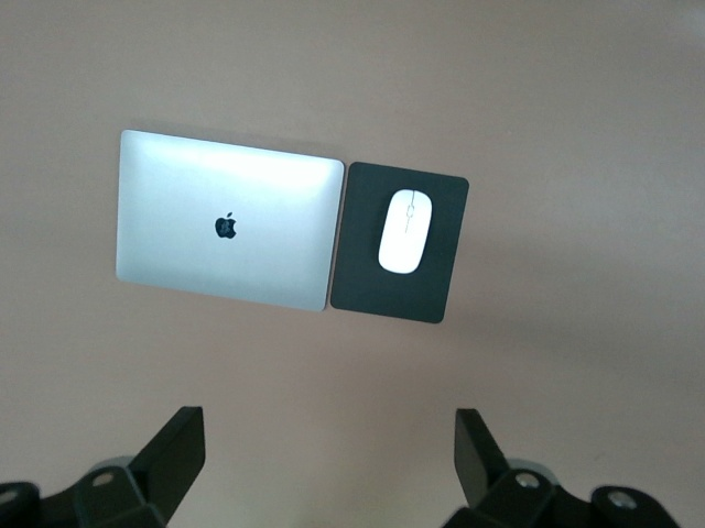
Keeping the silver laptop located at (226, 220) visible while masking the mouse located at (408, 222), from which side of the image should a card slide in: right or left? right
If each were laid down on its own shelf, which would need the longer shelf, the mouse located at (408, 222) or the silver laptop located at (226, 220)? the silver laptop
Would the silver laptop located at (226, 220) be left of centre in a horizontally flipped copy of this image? no
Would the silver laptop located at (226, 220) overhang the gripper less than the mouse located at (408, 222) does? no
